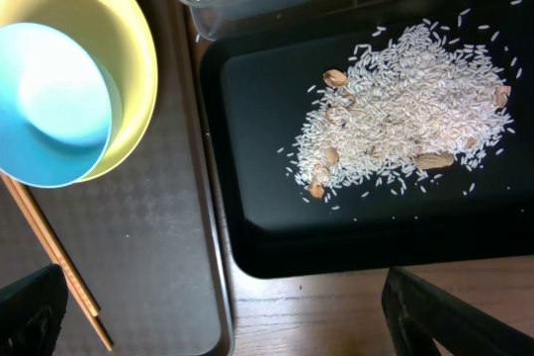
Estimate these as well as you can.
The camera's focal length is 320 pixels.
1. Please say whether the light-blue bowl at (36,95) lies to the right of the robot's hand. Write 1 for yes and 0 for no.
0
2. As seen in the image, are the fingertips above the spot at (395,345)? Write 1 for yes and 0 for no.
1
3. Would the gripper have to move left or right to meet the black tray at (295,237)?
right
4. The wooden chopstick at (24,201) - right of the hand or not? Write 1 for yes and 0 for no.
0
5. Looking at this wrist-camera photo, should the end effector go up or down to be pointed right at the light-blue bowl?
up
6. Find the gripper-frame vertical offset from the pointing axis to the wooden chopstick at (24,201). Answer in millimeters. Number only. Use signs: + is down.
79
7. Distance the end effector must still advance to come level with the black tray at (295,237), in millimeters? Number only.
170
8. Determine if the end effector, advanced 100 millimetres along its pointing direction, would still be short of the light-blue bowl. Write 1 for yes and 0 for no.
1
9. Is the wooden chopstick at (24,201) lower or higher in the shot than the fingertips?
higher
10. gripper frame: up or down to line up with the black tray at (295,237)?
down
